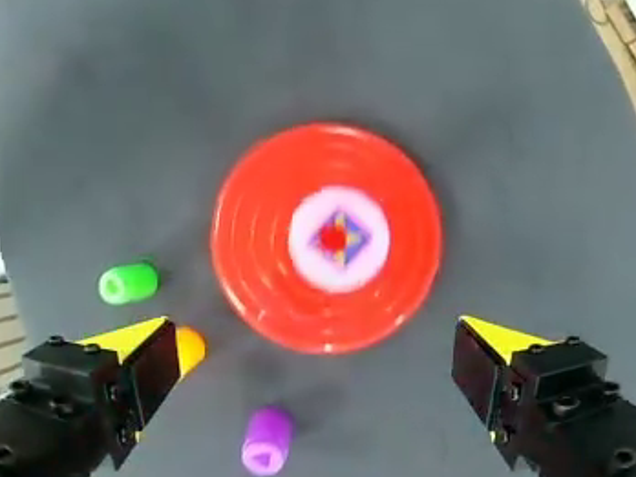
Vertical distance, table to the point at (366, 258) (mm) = 24
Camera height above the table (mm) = 297
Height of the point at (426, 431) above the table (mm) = 0
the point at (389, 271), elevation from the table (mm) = 23
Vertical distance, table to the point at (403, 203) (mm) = 23
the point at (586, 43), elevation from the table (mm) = 0
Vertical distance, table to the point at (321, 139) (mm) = 21
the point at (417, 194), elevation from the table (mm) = 22
